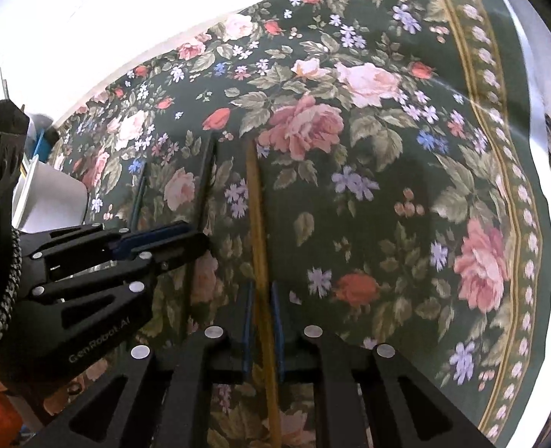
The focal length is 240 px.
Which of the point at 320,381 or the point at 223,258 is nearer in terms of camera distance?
the point at 320,381

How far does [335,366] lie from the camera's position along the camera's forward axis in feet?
0.19

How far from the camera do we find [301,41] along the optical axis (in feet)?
0.61

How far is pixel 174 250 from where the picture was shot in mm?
128

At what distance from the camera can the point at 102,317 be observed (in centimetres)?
6.3

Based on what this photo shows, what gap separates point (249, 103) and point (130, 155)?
14.2cm

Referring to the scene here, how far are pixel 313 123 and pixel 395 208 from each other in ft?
0.27

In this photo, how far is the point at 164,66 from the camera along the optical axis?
0.787ft

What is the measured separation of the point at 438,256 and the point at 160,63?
0.37 meters

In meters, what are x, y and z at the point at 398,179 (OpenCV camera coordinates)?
(0.076, -0.027, 0.129)

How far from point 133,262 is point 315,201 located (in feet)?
0.35

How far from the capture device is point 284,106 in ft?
0.56

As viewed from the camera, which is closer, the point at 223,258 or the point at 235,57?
the point at 223,258

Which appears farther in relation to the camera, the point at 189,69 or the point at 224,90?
the point at 189,69

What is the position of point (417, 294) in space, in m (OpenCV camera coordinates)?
(0.081, 0.039, 0.111)

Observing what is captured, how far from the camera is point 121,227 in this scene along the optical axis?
7.45 inches

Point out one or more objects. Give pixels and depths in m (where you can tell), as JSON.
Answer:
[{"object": "yellow chopstick", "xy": [256, 205], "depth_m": 0.142}, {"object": "white utensil cup", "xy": [52, 198]}, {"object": "dark chopstick", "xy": [204, 183], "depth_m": 0.169}]

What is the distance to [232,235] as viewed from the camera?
0.15 meters
